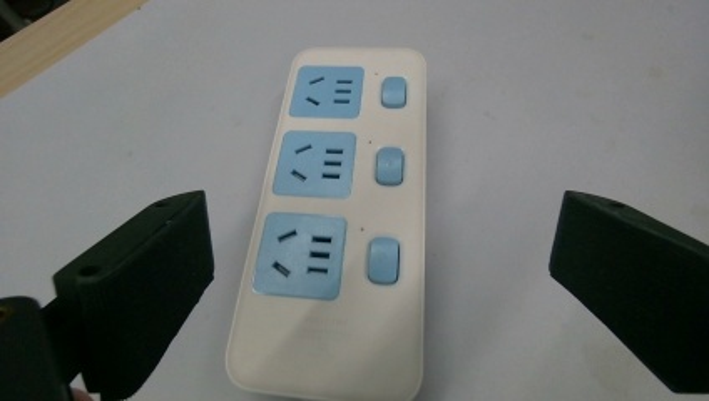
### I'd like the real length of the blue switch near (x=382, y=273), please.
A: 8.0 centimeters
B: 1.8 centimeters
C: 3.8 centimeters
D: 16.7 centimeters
B

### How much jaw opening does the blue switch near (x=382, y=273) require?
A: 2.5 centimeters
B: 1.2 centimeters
B

